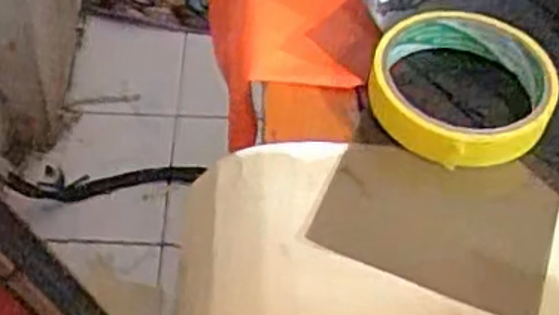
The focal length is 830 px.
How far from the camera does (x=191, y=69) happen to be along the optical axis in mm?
1745

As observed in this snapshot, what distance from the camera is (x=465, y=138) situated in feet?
1.30

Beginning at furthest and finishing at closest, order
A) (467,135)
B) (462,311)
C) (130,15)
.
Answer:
1. (130,15)
2. (467,135)
3. (462,311)

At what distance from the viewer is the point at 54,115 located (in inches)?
62.84

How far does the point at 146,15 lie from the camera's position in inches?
73.07

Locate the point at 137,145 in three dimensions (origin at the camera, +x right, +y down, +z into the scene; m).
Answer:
(-0.281, -0.024, 1.627)

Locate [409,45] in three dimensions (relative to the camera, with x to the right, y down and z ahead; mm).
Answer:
(68, -60, 447)

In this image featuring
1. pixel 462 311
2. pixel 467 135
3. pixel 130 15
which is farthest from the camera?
pixel 130 15

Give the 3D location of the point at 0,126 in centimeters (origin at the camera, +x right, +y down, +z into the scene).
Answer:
(-53.8, -6.0, 156.1)

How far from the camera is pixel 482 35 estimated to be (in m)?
0.45

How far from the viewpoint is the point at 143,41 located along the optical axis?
184.1cm

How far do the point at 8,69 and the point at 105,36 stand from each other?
366 millimetres

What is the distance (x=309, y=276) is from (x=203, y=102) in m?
1.32

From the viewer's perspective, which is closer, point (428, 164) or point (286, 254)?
point (286, 254)

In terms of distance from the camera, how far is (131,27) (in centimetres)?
185.9

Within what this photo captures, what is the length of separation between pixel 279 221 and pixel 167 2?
155.1cm

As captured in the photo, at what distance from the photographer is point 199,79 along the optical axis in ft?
5.61

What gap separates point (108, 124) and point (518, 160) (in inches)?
51.09

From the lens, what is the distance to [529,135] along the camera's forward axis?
1.317 ft

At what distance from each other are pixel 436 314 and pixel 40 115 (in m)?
1.36

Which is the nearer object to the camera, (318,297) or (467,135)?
(318,297)

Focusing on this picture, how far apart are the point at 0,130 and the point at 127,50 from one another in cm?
37.6

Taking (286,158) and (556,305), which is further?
(286,158)
